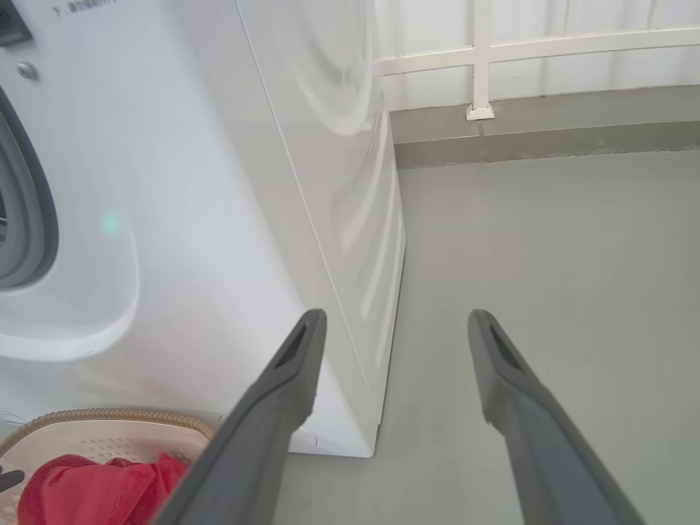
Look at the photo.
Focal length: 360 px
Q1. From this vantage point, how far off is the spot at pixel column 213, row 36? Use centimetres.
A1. ~15.4cm

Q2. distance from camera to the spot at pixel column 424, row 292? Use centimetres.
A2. ~61.0cm

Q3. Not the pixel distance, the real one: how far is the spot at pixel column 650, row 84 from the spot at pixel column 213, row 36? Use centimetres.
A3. ~122.6cm

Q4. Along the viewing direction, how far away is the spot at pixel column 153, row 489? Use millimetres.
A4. ~365mm

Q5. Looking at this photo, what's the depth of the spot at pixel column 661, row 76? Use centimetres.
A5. ~88.0cm

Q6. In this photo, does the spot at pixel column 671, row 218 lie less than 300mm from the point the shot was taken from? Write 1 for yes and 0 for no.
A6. 0

